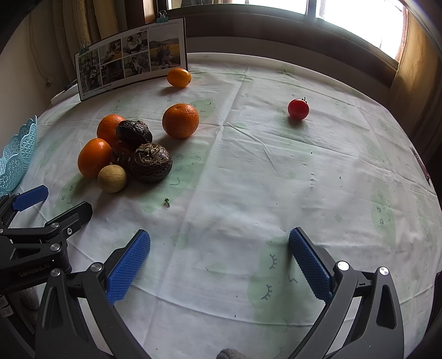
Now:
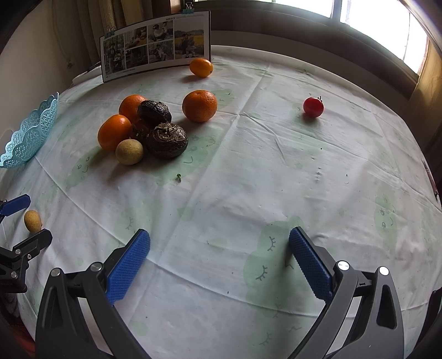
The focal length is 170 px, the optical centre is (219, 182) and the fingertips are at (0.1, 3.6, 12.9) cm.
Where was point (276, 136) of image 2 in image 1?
[264, 145]
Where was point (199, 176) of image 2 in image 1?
[188, 198]
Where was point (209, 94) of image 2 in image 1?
[190, 107]
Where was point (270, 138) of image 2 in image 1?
[258, 148]
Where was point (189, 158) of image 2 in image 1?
[175, 180]
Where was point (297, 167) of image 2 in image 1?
[289, 177]
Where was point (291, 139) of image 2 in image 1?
[280, 146]
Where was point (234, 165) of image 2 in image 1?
[224, 183]
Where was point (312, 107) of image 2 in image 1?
[298, 110]
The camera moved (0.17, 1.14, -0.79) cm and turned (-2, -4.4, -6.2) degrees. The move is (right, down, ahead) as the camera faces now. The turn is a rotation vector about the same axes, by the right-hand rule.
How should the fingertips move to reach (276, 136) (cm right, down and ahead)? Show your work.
Match in image 1: (264, 145)
Lens distortion: small
With the camera's turn undone = (264, 145) rotated by (2, 4.4, 6.2) degrees = (283, 144)
Parallax in y = 144 − 136 = 8 px, too small to triangulate
Depth ≈ 17.0 cm
Right of the camera ≈ 6.1 cm
Down from the camera ≈ -4.9 cm
From the fingertips = (right, down, depth) − fingertips = (6.1, -4.9, 17.0) − (0.1, 3.6, 12.9) = (6.0, -8.5, 4.1) cm
Between the fingers? no
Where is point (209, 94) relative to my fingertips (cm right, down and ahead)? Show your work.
Match in image 1: (190, 107)
Lens distortion: too large to triangulate
Depth ≈ 16.8 cm
Right of the camera ≈ -1.1 cm
Down from the camera ≈ -9.6 cm
From the fingertips = (right, down, depth) − fingertips = (-1.1, -9.6, 16.8) − (0.1, 3.6, 12.9) = (-1.2, -13.2, 3.9) cm
Between the fingers? no
